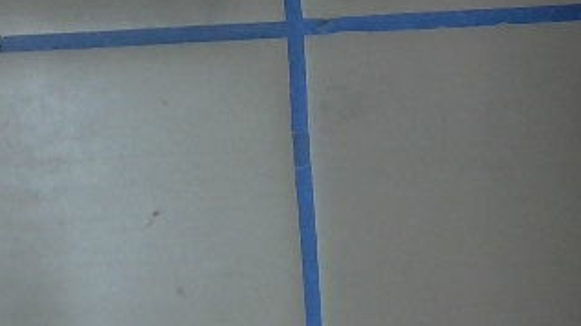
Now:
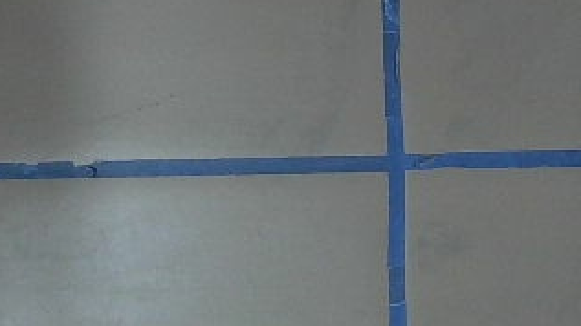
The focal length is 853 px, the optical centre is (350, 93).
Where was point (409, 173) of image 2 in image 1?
[308, 37]
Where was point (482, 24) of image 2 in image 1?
out of view
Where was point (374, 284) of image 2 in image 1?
[280, 148]
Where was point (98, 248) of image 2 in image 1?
[9, 121]
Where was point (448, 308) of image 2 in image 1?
[352, 168]
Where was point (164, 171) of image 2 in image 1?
[66, 44]
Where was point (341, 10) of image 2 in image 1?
out of view
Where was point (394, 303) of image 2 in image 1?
[300, 165]
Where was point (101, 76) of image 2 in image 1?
out of view
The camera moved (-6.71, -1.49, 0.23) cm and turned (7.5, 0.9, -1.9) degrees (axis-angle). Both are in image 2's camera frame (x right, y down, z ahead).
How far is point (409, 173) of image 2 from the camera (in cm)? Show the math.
In image 1: (308, 37)
Lens distortion: small
With the camera's turn undone = (308, 37) rotated by (-7.5, -0.9, 1.9) degrees = (295, 147)
Parallax in x = 295 - 409 = -114 px
Pixels from centre = 295 - 350 = -55 px
Depth = (focal length * move right - pixels from centre * move ahead) / parallax = (853 * (-6.71) - (-55) * 0.23) / (-114) = (-5723.63 - (-12.65)) / (-114) = -5710.98 / (-114) = 50.1 cm
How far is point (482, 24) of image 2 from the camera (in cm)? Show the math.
In image 1: out of view, so can't triangulate
Depth ≈ 49.7 cm
